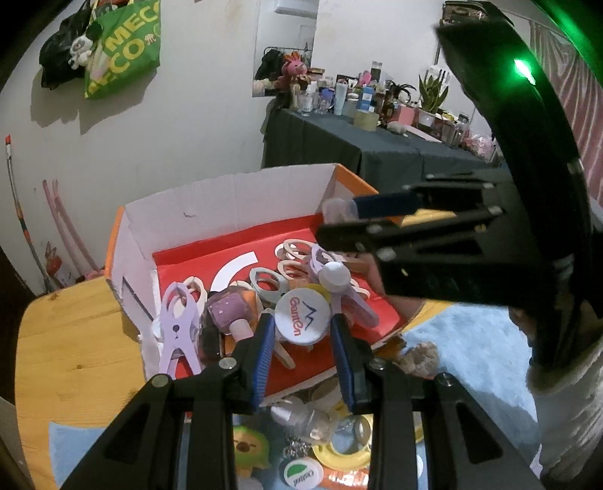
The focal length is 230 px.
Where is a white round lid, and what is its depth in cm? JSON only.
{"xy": [300, 311], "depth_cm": 12.2}
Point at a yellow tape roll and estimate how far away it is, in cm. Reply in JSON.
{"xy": [345, 449], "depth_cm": 15.3}
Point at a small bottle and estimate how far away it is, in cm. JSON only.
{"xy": [302, 417], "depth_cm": 15.4}
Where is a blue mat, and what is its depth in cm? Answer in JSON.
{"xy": [464, 339], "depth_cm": 23.9}
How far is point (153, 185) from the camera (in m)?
0.921
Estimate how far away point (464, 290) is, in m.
0.065
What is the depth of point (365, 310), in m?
0.222
